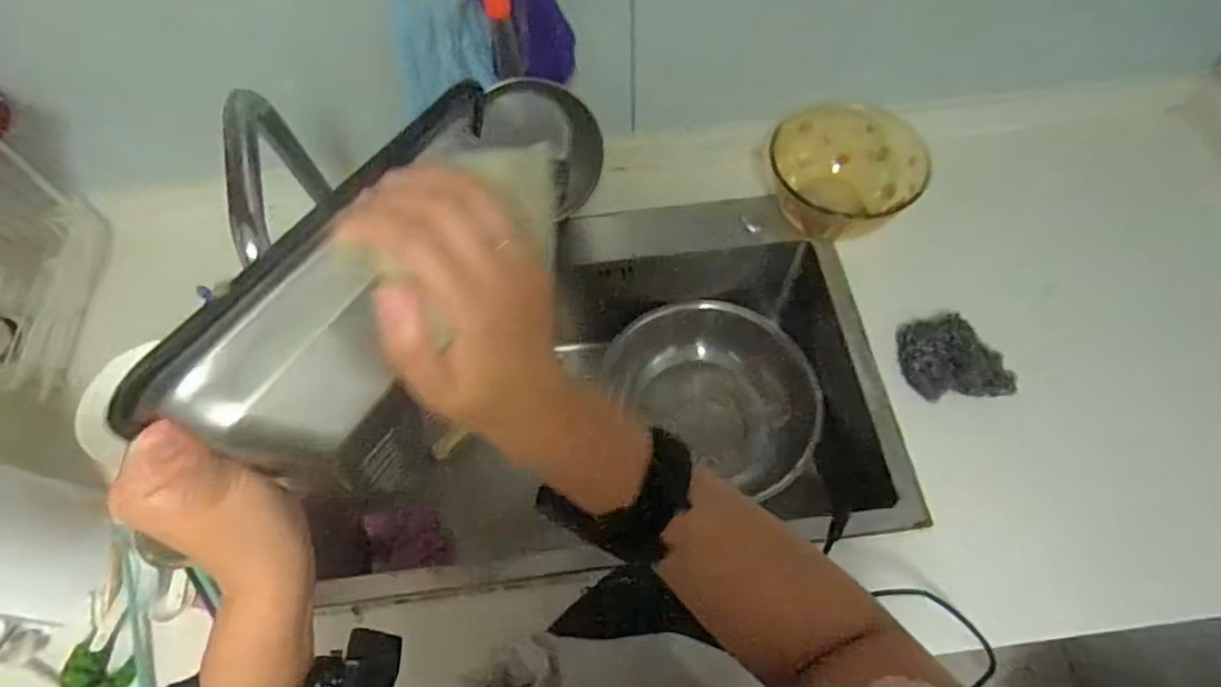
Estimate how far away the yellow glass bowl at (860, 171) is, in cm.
75.4
